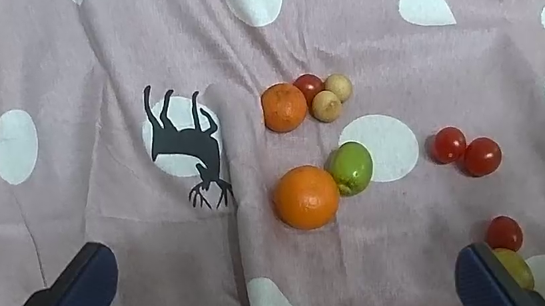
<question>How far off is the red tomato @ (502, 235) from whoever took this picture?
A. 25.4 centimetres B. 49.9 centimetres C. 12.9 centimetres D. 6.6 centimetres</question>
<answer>A. 25.4 centimetres</answer>
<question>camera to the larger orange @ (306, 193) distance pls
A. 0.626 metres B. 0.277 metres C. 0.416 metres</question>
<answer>B. 0.277 metres</answer>
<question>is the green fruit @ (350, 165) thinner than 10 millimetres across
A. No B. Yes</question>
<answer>A. No</answer>
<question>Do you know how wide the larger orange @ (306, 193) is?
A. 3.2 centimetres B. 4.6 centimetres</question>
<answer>B. 4.6 centimetres</answer>
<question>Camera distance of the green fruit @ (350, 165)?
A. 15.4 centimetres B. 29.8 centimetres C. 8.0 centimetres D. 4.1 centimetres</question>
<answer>B. 29.8 centimetres</answer>
